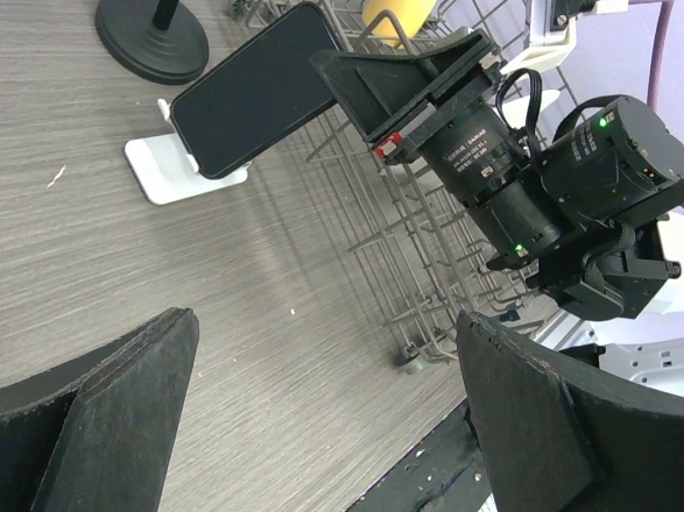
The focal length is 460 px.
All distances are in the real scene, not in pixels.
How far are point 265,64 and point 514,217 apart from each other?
0.228 metres

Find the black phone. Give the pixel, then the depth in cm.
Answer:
[259,89], 36.9 cm

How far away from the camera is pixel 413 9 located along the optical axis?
0.600m

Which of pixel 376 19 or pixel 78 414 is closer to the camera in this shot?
pixel 78 414

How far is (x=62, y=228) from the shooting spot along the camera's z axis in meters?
0.358

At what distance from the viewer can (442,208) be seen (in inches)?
25.96

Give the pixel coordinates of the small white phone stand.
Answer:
(184, 170)

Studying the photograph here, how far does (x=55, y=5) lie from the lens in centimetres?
41.8

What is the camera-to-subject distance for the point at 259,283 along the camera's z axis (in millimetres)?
450

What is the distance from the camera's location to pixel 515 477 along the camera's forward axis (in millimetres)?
103

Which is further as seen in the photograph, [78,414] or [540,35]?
[540,35]

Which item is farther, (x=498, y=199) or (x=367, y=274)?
(x=367, y=274)

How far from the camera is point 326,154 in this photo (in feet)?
1.872

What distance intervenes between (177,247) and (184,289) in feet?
0.129

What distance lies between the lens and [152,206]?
41.0 cm

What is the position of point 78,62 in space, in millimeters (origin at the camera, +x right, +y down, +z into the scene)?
(-242, -178, 414)

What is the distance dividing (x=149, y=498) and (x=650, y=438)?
0.344 feet

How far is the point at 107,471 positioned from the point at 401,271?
19.58 inches

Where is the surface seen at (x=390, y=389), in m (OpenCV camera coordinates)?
(0.054, 0.147, 0.505)
